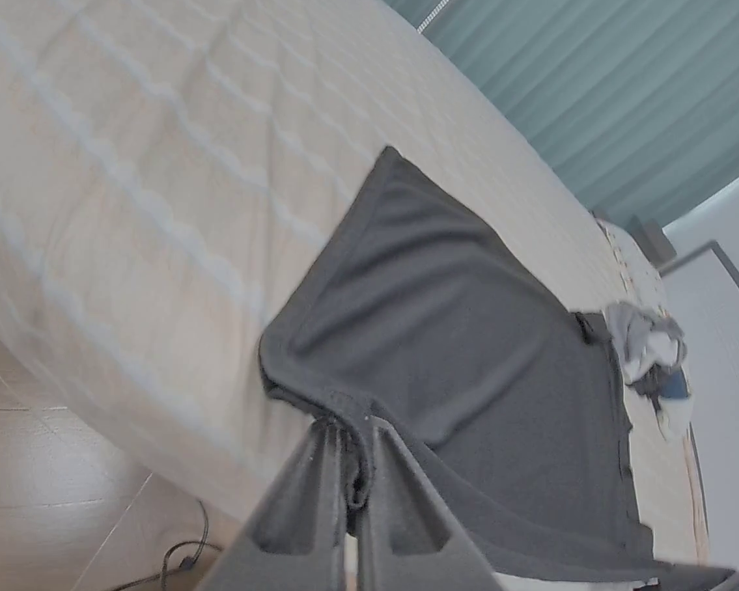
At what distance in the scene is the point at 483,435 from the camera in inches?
10.75

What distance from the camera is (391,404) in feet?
0.737

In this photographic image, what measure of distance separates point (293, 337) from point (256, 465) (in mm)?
78

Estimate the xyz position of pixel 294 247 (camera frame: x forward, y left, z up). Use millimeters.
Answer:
(232, 52, 33)

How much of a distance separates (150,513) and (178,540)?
0.060 meters

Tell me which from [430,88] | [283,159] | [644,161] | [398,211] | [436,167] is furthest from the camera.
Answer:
[644,161]

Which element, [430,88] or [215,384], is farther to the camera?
[430,88]

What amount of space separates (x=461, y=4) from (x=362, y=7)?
771 millimetres

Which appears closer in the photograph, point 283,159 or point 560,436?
point 283,159

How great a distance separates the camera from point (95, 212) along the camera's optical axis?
0.493ft

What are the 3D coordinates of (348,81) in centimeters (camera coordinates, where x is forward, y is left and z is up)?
(42.0, 2.8, 30.2)

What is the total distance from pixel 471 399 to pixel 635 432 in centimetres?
54.9

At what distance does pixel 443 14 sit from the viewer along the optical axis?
4.011ft

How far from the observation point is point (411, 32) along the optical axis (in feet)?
3.240

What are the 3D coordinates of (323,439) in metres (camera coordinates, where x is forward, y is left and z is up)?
(0.085, 0.011, -0.037)

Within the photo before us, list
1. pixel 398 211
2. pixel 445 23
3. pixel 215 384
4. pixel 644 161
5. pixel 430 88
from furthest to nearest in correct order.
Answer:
pixel 644 161 > pixel 445 23 > pixel 430 88 > pixel 398 211 > pixel 215 384

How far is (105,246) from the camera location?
0.492ft

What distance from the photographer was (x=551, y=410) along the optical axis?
358mm

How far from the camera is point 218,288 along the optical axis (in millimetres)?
185

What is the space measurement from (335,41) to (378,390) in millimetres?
556

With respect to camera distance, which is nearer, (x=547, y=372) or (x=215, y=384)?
(x=215, y=384)

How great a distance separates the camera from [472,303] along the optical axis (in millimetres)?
341

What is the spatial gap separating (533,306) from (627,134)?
5.356 ft
